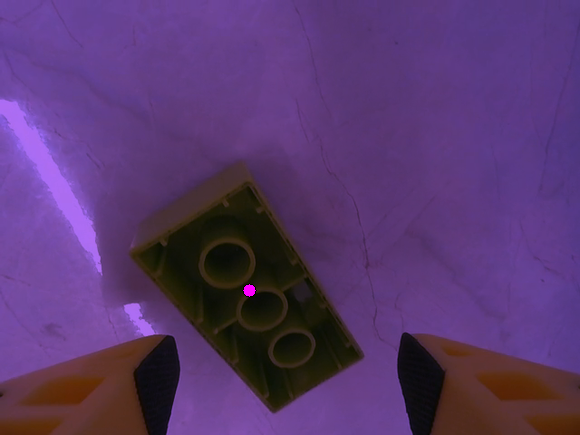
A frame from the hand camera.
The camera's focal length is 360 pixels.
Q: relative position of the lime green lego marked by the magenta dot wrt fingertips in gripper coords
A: Left: 0.4 in, up: 0.7 in, forward: 0.1 in.
